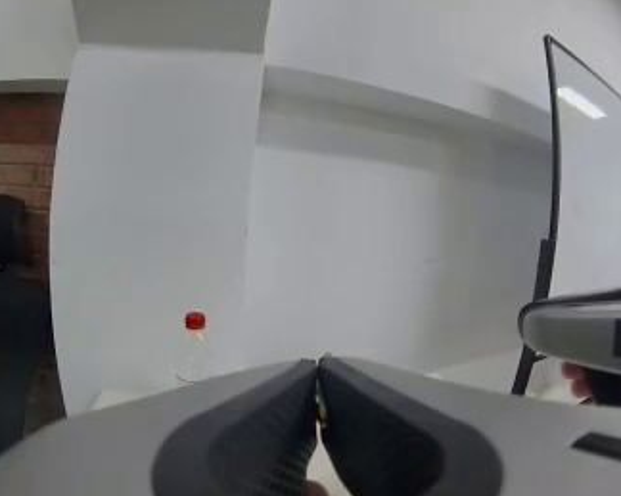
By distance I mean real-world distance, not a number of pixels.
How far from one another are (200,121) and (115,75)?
204 millimetres

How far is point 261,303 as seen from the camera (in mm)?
760

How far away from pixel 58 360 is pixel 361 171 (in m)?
0.887

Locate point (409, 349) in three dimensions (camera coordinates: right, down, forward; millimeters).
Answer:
(323, 335, 911)

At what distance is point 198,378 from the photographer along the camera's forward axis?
425mm

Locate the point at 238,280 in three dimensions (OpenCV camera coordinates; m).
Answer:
(-0.140, 0.065, 0.556)

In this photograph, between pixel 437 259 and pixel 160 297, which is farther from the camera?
pixel 437 259

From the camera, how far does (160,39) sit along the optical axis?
440mm

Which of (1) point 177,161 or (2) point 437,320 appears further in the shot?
(2) point 437,320

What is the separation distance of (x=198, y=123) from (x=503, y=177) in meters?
1.029

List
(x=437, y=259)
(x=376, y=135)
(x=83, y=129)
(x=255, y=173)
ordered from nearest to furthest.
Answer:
(x=83, y=129) < (x=255, y=173) < (x=376, y=135) < (x=437, y=259)

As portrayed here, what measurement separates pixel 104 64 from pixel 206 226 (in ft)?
1.307

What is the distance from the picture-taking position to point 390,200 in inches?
32.46

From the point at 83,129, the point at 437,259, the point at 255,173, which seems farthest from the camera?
the point at 437,259

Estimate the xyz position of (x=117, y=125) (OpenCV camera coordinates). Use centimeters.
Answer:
(-36.9, -23.1, 45.7)

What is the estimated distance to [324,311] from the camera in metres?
0.811

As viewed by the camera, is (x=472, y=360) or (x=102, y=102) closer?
(x=102, y=102)

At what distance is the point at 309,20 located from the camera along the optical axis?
1.786 ft

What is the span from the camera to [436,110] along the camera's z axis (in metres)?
0.716

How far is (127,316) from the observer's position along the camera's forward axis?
512 mm

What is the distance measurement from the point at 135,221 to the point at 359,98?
61.7cm

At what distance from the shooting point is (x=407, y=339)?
903 mm

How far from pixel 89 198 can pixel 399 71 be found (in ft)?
2.462
